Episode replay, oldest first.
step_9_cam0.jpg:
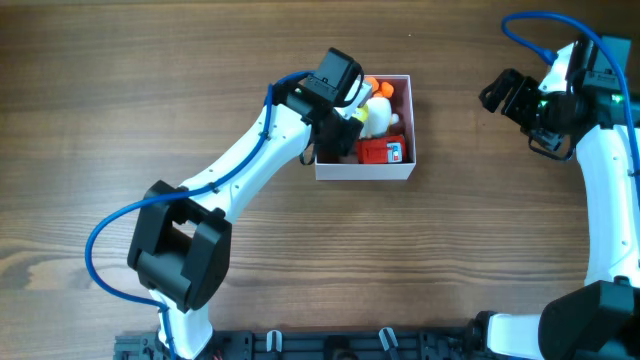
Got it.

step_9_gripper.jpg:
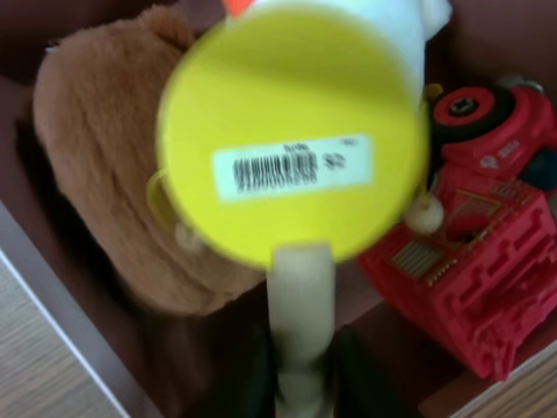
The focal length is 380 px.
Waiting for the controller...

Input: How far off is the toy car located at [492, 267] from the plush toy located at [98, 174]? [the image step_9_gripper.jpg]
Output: Roughly 11.8 centimetres.
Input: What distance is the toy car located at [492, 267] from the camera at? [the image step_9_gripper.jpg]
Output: Roughly 11.0 centimetres.
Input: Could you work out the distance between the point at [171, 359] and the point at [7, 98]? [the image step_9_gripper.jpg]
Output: Roughly 11.7 centimetres.
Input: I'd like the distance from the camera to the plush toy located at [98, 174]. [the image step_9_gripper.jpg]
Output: Roughly 10.6 centimetres.
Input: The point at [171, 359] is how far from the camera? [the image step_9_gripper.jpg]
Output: Roughly 15.1 centimetres.
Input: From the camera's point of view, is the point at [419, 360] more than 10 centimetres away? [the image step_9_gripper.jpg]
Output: Yep.
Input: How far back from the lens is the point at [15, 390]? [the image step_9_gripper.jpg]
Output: Roughly 19.8 centimetres.
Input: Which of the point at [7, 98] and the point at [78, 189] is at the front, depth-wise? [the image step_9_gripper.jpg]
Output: The point at [78, 189].
